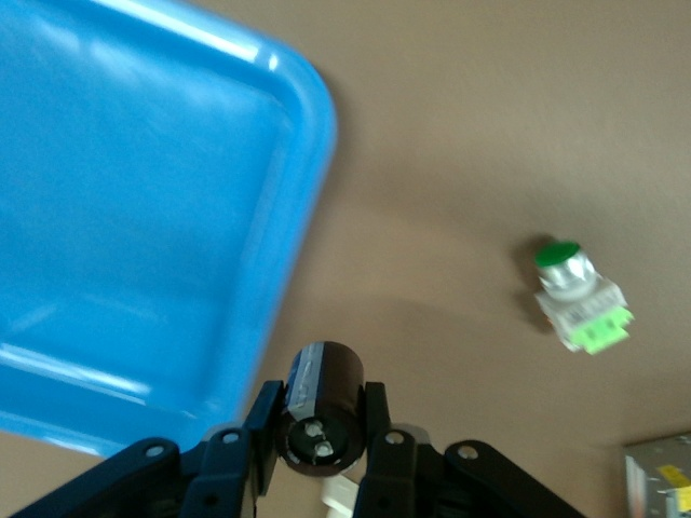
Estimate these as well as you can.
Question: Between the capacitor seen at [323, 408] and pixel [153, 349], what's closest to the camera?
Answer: That's the capacitor seen at [323, 408].

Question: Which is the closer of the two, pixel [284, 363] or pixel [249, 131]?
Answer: Pixel [249, 131] is in front.

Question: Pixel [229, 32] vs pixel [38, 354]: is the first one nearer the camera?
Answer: yes

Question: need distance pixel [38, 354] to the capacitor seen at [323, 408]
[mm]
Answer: 235 millimetres or so.

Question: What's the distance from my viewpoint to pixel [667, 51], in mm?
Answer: Pixel [667, 51] sits about 214 millimetres away.

